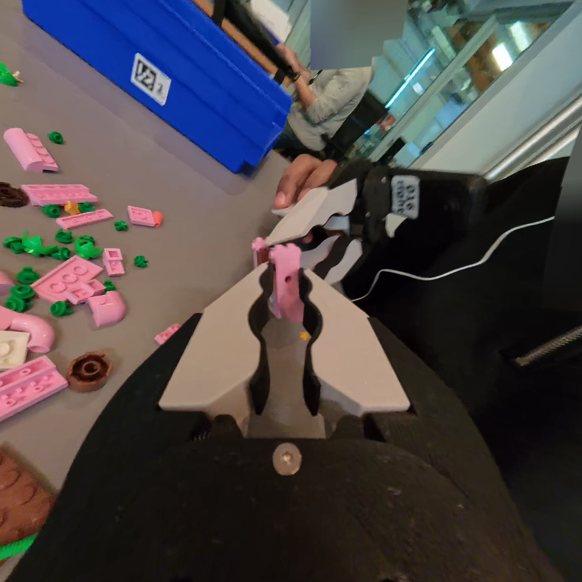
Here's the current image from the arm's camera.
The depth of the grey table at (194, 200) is 25 cm.
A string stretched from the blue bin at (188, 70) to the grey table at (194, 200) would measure 16 cm.
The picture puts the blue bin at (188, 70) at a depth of 28 cm.
